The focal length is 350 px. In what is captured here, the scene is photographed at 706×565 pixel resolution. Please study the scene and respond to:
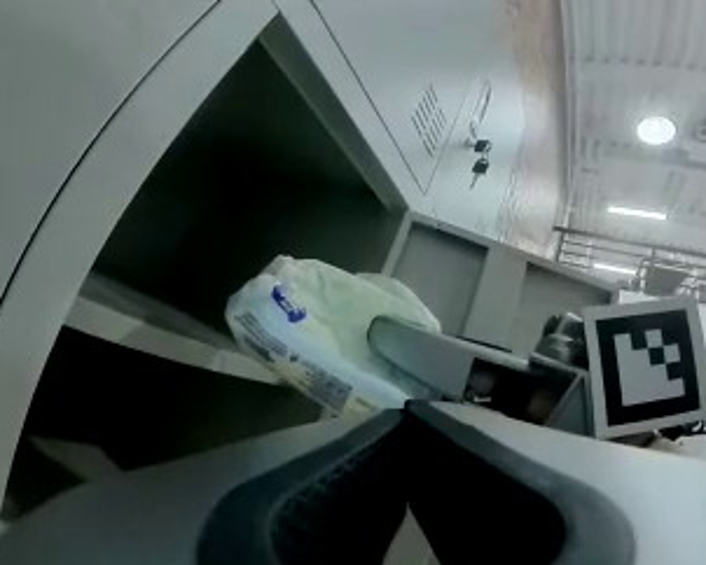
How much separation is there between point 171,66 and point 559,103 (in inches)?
169.67

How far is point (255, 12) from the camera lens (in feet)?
0.580

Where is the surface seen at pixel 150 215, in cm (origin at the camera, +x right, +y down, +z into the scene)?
(-32.9, -10.0, 53.5)

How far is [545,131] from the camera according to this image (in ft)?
9.292

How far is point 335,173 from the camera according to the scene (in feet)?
1.211

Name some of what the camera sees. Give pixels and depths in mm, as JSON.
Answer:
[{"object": "thin shelf", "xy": [143, 328], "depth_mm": 238}]

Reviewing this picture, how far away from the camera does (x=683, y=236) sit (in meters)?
3.881

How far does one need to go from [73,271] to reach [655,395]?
28.0 cm

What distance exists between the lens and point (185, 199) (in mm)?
569

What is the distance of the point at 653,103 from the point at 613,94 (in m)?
0.513

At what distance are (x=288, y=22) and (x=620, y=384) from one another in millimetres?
286

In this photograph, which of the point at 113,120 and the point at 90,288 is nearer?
the point at 113,120

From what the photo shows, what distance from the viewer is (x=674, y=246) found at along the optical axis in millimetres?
3918

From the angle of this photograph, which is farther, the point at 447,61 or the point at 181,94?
the point at 447,61

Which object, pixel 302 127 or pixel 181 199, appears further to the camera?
pixel 181 199

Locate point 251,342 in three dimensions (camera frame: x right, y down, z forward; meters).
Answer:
(-0.062, 0.037, 0.215)

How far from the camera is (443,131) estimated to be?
1.329 feet

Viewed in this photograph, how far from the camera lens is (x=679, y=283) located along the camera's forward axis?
11.852 feet
